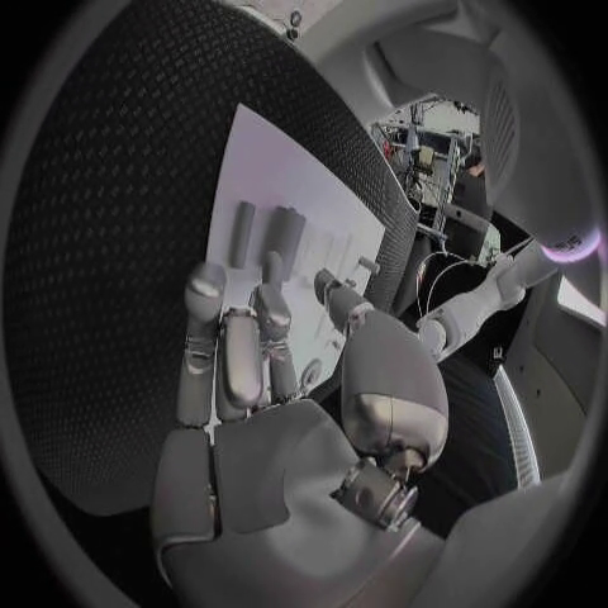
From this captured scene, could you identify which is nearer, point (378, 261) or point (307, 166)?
point (307, 166)

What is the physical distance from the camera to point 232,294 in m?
0.17

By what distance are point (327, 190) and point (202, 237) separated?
0.16 meters

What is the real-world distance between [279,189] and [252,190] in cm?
3.1

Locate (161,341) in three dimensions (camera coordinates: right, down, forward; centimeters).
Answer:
(-14.0, 3.1, 13.7)

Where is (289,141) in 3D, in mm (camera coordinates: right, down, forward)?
(-11, -134, 146)

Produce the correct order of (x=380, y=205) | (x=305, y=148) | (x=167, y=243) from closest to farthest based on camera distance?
(x=167, y=243)
(x=305, y=148)
(x=380, y=205)

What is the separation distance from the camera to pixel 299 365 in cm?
32.8

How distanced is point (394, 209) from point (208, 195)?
44.0cm

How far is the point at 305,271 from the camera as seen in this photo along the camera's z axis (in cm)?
23.6

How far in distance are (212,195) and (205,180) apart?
0.01 m

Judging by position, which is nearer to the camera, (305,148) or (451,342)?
(305,148)

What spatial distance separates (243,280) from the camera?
17.7cm

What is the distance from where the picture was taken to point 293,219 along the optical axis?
0.616 ft

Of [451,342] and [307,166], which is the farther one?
[451,342]

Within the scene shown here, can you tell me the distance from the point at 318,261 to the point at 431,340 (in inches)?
13.12

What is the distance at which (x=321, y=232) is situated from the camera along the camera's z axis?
0.23 meters

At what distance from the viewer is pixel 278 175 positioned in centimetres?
15.4

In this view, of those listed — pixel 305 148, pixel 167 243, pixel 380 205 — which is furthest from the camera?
pixel 380 205

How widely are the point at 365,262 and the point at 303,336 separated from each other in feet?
0.54

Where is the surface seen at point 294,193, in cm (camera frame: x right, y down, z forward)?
(-0.6, -9.9, 17.5)

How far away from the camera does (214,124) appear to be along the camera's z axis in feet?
0.33

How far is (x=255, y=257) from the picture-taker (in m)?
0.18
